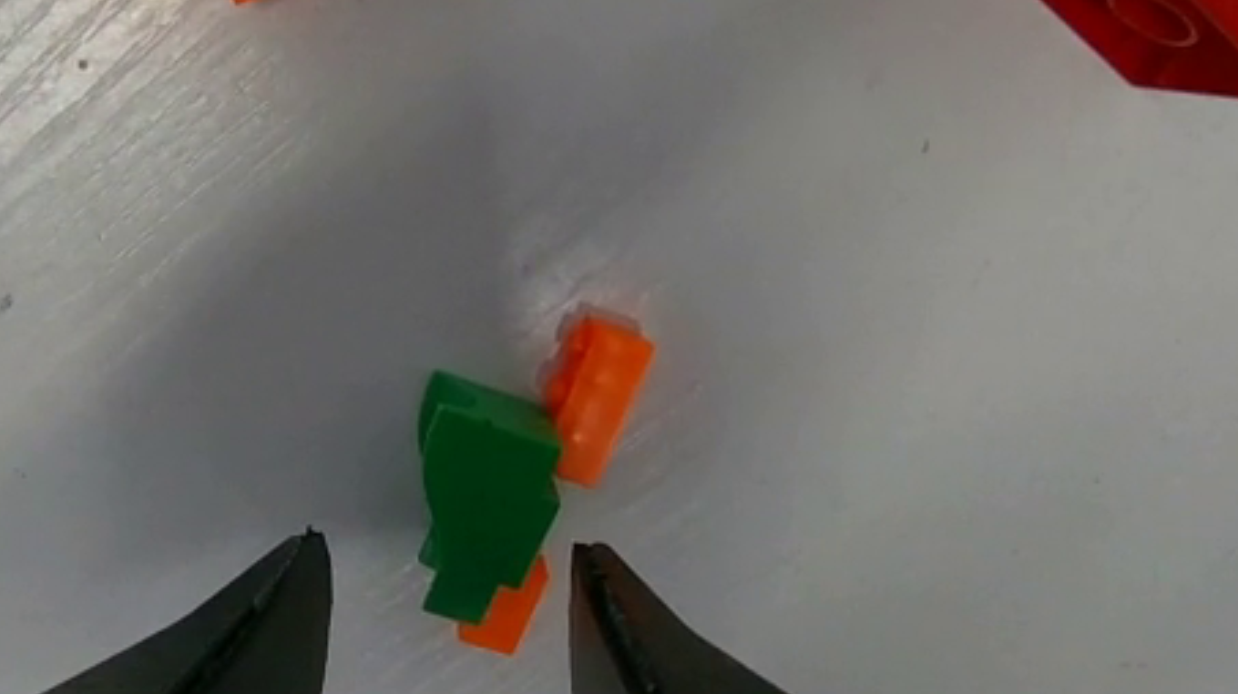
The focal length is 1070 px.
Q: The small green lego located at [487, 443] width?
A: 2 centimetres
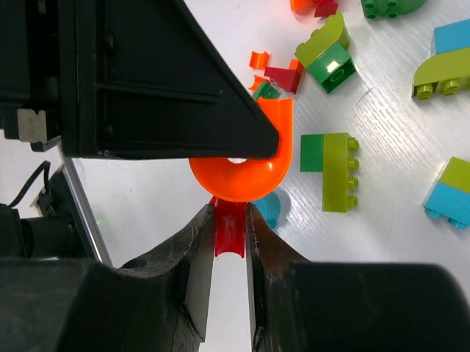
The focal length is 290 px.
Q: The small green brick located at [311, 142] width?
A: 2 centimetres
